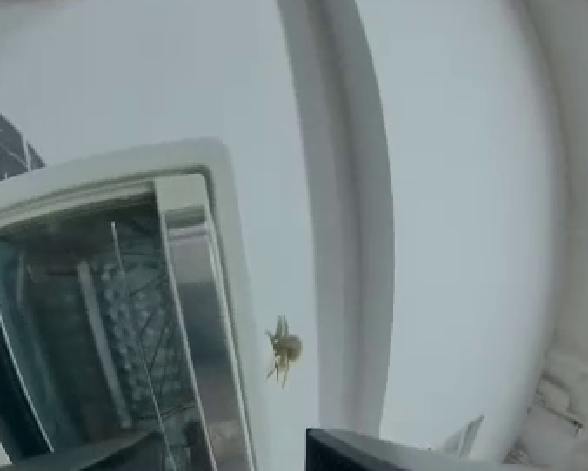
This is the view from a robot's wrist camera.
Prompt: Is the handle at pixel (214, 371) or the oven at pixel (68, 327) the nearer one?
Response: The handle.

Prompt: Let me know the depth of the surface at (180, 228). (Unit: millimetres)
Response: Approx. 142 millimetres.

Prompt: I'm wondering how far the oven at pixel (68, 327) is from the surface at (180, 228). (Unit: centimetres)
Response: Approx. 24.2 centimetres.

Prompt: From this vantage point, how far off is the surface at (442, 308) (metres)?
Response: Approx. 0.812 metres.

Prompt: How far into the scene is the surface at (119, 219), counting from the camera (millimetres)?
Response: Approx. 155 millimetres.

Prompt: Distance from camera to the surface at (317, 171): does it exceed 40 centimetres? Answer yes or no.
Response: Yes.

